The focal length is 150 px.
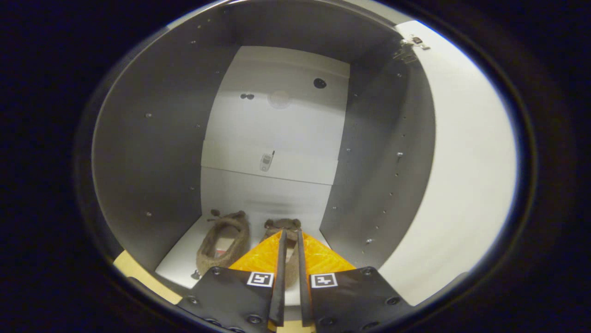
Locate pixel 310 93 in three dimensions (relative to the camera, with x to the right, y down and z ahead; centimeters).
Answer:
(3.0, -23.4, 34.3)

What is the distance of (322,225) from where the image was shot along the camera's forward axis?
374 mm

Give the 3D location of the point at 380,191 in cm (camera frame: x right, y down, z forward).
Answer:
(11.6, 3.1, 19.3)

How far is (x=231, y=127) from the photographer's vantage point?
1.038ft

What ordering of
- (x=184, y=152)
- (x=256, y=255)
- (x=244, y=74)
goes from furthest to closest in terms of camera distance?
(x=244, y=74), (x=184, y=152), (x=256, y=255)

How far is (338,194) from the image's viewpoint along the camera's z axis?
32.7 cm

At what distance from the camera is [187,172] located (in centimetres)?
25.2

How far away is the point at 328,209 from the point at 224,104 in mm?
397

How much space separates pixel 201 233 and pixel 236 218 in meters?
0.106

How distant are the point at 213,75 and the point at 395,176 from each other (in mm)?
414

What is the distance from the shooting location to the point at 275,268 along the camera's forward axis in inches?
3.16

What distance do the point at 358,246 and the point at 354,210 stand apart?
0.247ft

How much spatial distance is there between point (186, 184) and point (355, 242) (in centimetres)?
34.8

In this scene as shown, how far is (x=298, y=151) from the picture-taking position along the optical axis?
0.354 meters

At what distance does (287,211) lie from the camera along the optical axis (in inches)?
14.63

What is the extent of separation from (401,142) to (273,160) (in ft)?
0.878

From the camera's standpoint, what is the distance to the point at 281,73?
320 mm

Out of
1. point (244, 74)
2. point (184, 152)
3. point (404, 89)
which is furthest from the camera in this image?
point (244, 74)

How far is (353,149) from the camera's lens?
295 mm

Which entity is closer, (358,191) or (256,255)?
(256,255)

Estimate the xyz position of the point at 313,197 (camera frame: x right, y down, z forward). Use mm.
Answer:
(36, 71, 376)

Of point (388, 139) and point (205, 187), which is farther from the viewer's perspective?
point (205, 187)

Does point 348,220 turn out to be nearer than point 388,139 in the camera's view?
No
